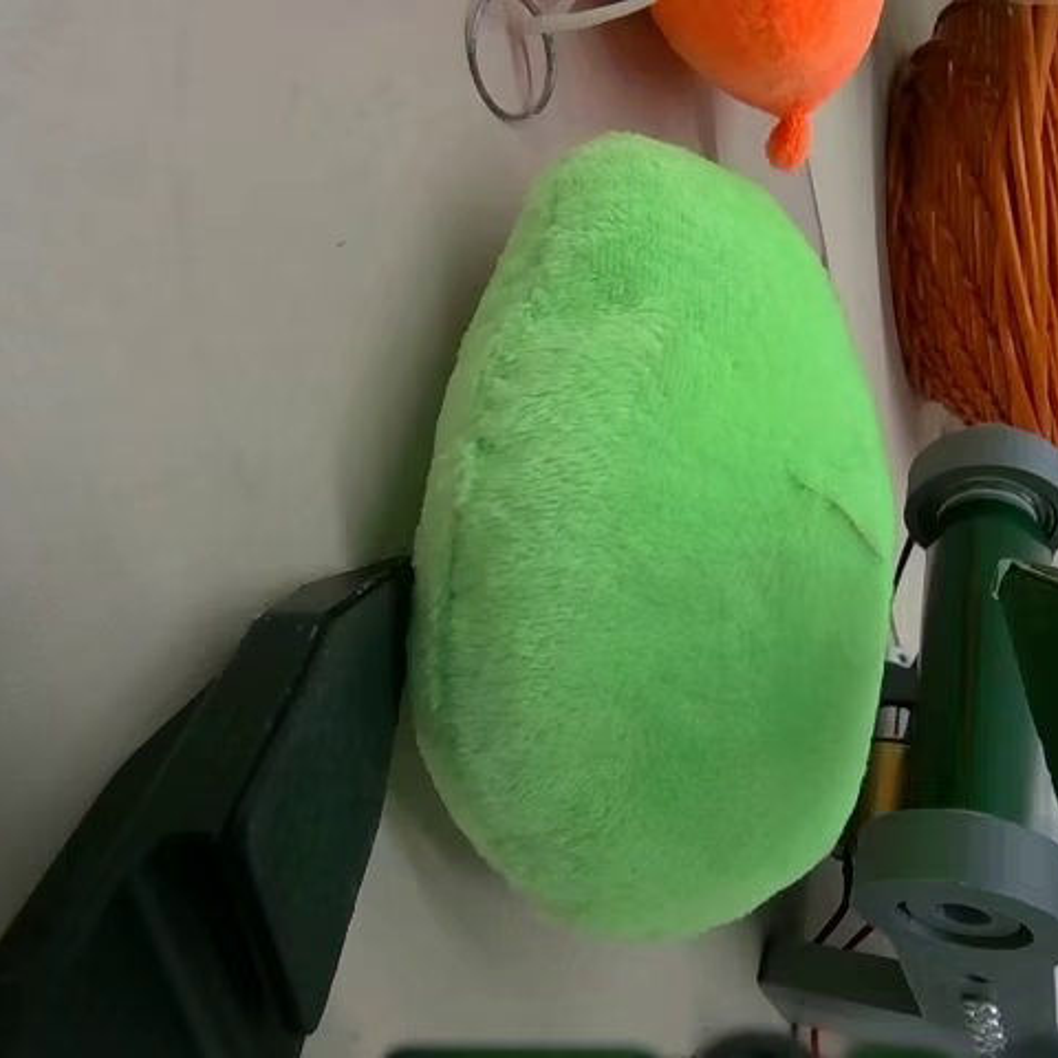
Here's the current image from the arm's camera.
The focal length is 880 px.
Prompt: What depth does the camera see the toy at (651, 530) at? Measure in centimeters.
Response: ~9.4 cm.

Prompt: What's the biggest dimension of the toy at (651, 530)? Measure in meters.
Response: ~0.097 m.

